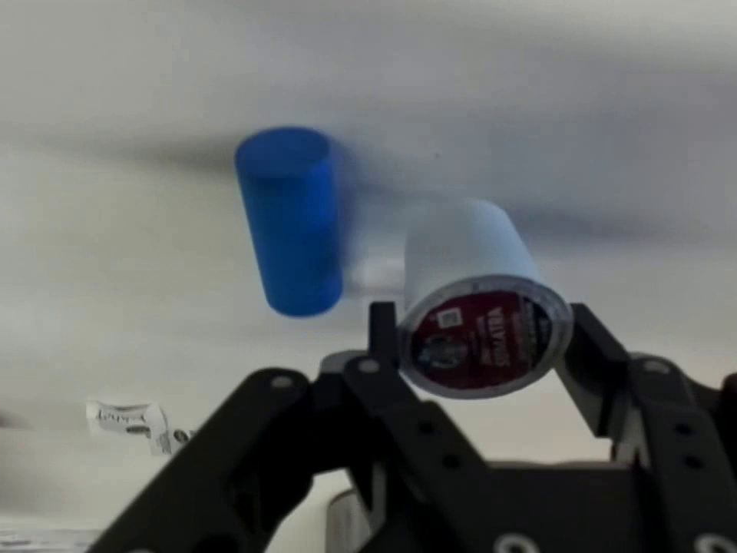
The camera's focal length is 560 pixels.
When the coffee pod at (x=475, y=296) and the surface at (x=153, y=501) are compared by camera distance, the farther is the coffee pod at (x=475, y=296).
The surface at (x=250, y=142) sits 7.2 in from the camera.
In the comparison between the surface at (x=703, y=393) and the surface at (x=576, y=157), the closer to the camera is the surface at (x=703, y=393).
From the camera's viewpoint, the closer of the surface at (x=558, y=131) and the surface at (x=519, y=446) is the surface at (x=558, y=131).
